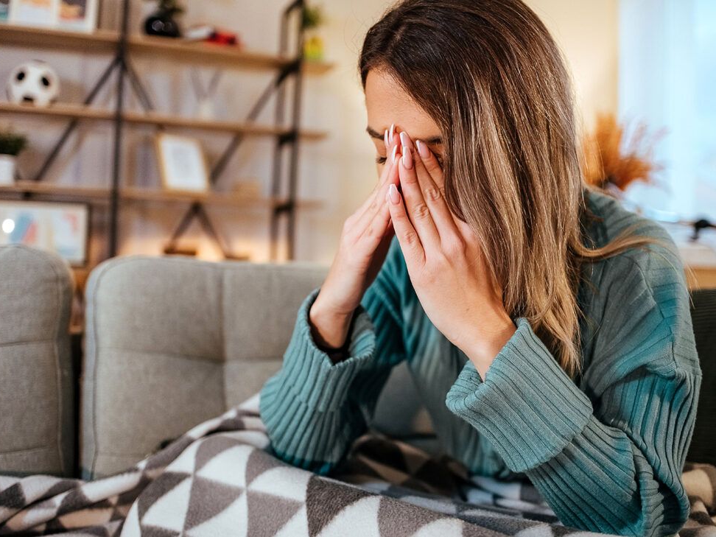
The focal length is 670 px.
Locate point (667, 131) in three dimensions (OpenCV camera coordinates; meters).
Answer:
(1.33, -0.59, 2.84)

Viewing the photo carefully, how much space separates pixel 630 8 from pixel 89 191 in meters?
2.79

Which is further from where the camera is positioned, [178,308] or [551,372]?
[178,308]

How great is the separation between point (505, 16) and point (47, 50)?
3.18 m

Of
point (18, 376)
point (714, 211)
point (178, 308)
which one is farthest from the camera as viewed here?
point (714, 211)

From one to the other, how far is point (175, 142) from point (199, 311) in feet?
7.99

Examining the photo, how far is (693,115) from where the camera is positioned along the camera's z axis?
9.34 feet

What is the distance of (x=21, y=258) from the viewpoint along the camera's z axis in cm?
109

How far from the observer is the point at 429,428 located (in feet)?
4.45

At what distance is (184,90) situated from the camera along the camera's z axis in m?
3.61

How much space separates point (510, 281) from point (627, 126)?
2588 millimetres

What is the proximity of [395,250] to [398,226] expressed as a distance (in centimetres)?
30

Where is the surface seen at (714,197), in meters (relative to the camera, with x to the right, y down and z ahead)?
(1.47, -0.29, 2.71)

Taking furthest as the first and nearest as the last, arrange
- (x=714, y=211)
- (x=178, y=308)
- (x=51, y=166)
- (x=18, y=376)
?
(x=51, y=166)
(x=714, y=211)
(x=178, y=308)
(x=18, y=376)

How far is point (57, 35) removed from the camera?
10.6ft

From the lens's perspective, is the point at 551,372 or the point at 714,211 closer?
the point at 551,372

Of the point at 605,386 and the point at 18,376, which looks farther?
the point at 18,376

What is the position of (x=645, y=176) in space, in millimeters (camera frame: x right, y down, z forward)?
(1135, -363, 2615)

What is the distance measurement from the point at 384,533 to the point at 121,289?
71 cm

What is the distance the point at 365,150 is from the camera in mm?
3904

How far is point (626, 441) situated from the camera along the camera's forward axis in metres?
0.72

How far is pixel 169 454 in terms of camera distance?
3.20 feet

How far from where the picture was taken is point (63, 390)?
109 centimetres
